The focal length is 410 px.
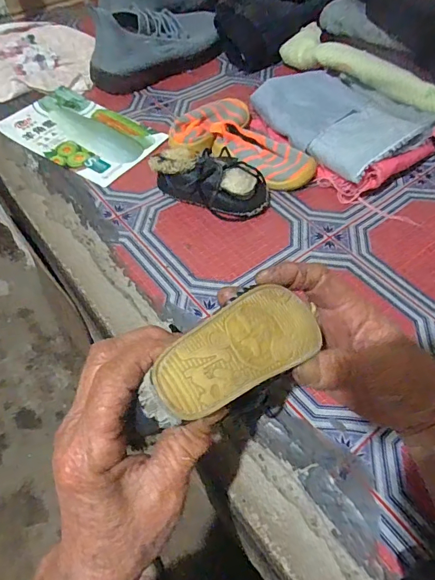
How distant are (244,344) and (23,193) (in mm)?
385

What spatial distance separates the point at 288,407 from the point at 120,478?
6.58 inches

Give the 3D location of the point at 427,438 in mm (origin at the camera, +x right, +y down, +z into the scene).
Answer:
(131, 92, 257)

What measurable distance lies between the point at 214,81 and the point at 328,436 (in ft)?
1.813

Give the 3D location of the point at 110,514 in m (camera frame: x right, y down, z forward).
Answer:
(-0.050, 0.105, 0.192)

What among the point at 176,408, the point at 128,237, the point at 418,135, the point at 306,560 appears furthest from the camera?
the point at 418,135

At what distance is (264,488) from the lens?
0.988ft

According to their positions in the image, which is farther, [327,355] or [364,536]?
[364,536]

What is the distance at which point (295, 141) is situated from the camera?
50.8 cm

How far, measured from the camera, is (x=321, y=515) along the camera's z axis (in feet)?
0.946

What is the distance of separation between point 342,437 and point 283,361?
0.129 m

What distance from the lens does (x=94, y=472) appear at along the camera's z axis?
188 millimetres

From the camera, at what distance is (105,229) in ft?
1.460

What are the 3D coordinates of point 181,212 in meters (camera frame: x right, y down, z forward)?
(-0.040, -0.087, 0.462)

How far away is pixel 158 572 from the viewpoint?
71.8cm

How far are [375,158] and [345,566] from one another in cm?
39.2

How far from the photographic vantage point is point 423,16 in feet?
1.714

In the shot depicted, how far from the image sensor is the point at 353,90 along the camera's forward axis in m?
0.602

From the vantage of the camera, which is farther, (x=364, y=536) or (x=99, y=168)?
(x=99, y=168)

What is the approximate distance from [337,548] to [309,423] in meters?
0.083

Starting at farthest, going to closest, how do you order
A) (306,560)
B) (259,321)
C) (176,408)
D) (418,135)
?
(418,135)
(306,560)
(259,321)
(176,408)

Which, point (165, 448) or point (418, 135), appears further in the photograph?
point (418, 135)

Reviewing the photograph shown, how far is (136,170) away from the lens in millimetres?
506
